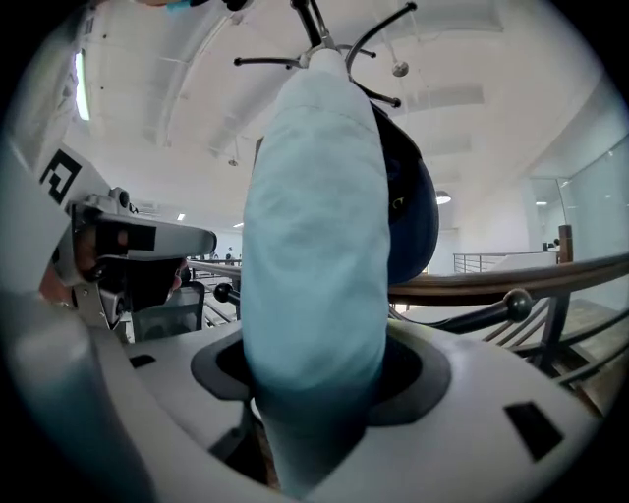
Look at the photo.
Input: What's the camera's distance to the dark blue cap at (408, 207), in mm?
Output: 146 mm
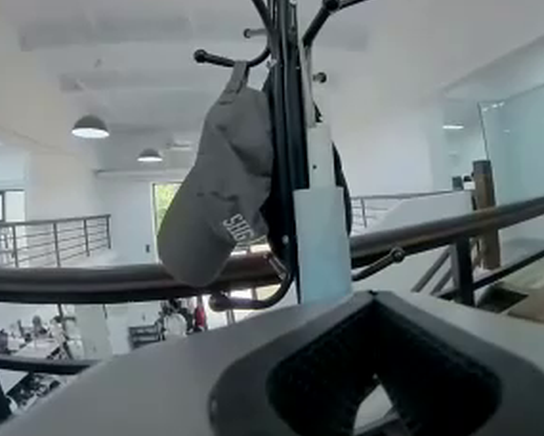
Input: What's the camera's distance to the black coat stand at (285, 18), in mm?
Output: 361 mm
